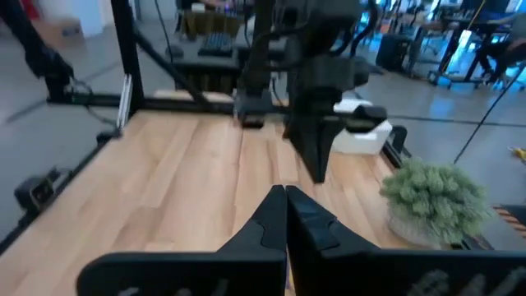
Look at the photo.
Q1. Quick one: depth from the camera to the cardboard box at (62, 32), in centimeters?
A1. about 414.1 cm

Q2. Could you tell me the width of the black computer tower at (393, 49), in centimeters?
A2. about 46.1 cm

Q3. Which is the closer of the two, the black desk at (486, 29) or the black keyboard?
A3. the black keyboard

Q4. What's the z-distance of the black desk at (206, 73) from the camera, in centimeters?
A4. about 115.1 cm

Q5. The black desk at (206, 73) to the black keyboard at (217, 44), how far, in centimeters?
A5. about 25.0 cm

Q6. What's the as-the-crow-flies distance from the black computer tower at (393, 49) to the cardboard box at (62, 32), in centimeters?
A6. about 557.8 cm

